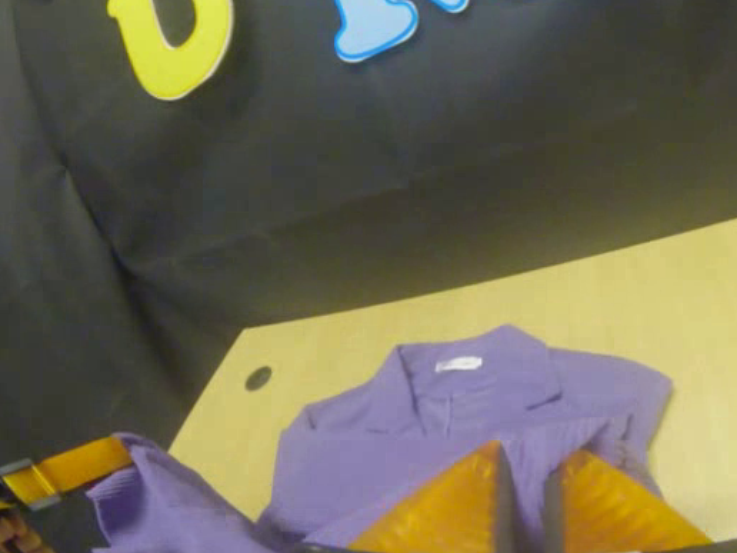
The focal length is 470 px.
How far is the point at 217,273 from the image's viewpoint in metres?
0.838

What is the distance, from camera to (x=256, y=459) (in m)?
0.539

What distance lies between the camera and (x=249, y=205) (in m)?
0.691

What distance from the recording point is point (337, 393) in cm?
57.1

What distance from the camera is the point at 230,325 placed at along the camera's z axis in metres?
0.938

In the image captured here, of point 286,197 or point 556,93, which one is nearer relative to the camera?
point 556,93

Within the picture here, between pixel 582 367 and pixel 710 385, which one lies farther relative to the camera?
pixel 582 367

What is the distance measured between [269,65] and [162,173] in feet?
1.070

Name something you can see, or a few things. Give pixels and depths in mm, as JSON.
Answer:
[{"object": "garment", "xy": [466, 403], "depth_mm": 443}]

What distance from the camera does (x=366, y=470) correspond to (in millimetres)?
416

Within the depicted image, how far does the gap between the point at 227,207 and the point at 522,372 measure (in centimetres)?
52.9

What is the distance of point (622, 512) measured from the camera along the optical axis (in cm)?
8.8

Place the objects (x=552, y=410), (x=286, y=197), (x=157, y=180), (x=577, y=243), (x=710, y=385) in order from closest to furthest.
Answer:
(x=710, y=385)
(x=552, y=410)
(x=577, y=243)
(x=286, y=197)
(x=157, y=180)

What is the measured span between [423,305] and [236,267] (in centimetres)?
35.9

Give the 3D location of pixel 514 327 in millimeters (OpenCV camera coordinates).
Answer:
(153, 64, 469)

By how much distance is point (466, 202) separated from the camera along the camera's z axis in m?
0.537

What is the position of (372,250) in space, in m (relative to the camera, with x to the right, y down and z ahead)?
(0.004, -0.040, 0.650)

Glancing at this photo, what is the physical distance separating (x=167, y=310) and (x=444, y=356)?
0.750 meters
